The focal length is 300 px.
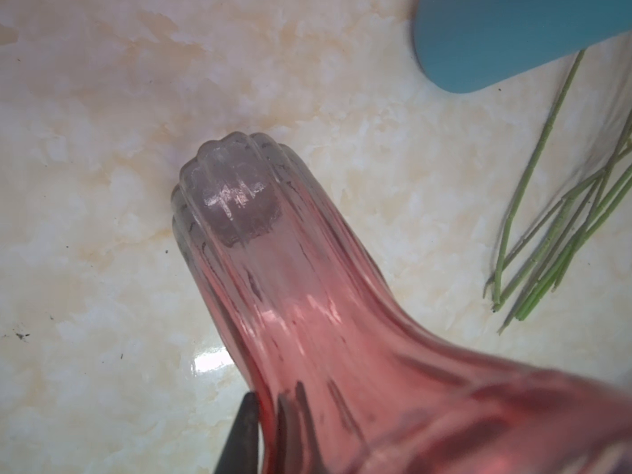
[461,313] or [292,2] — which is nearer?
[292,2]

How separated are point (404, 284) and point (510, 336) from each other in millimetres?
159

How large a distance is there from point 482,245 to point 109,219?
1.172 feet

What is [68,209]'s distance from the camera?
0.659 ft

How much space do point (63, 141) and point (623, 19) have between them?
352 millimetres

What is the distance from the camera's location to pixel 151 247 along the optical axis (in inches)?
8.90

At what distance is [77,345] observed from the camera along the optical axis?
21.6 centimetres

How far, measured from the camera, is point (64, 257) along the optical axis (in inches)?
8.03

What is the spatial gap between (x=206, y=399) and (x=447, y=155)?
0.313m

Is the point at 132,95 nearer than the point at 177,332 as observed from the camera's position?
Yes

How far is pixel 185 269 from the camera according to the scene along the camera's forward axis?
9.39 inches

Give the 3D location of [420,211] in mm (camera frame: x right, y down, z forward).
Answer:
(99, -23, 312)

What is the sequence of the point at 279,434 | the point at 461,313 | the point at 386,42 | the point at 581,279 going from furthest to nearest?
the point at 581,279
the point at 461,313
the point at 386,42
the point at 279,434

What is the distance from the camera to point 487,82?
27.6 cm

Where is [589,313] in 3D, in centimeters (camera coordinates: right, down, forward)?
(32.9, 8.8, 42.1)

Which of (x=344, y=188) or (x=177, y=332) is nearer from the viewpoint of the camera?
(x=177, y=332)

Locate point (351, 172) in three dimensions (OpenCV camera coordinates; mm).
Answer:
(30, -54, 280)

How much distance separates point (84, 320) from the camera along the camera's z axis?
215 mm

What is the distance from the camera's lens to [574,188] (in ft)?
1.200

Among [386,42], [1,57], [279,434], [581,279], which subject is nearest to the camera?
[279,434]

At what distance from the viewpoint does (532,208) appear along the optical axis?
0.362 metres

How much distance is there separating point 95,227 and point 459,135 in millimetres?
335

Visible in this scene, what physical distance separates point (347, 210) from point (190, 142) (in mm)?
146
